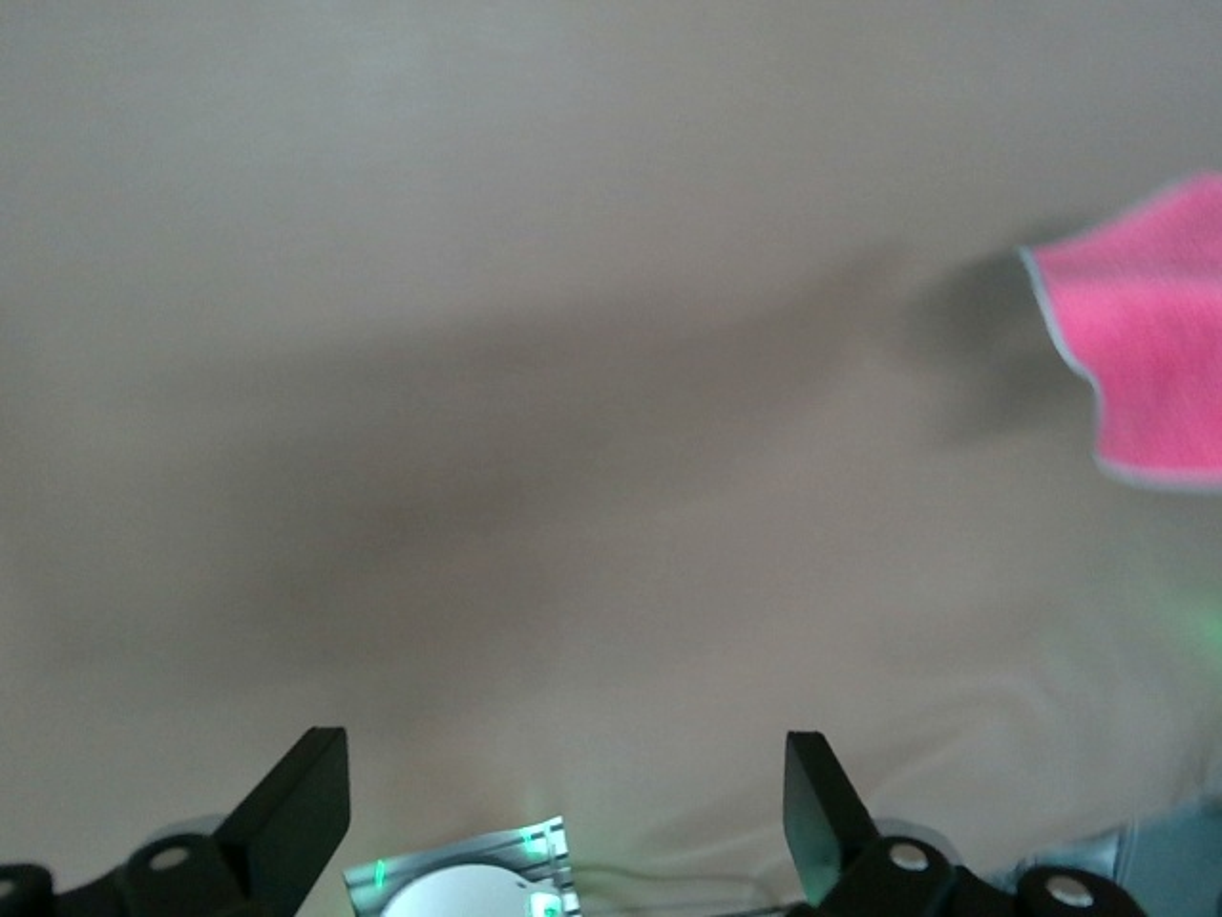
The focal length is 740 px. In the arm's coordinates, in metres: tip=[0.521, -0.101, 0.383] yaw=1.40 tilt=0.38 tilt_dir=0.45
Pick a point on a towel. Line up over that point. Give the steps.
Towel: pixel (1131, 287)
Going straight down, the gripper lands at: (472, 348)
Offset right in the picture ≈ 0.372 m
Offset up in the picture ≈ 0.047 m
Picture right, in the arm's axes = (cos(yaw), sin(yaw)) = (cos(1.40), sin(1.40)) = (0.170, 0.985)
Picture up, in the arm's axes = (-sin(yaw), cos(yaw)) = (-0.985, 0.170)
Move = offset right × picture right + offset up × picture up = 0.372 × (0.170, 0.985) + 0.047 × (-0.985, 0.170) = (0.017, 0.374) m
Goal = tip + move = (0.521, -0.101) + (0.017, 0.374) = (0.538, 0.273) m
Distance to move = √(0.017² + 0.374²) = 0.374 m
Lined up to begin with (within 0.02 m)? 0.374 ≥ 0.02, so no
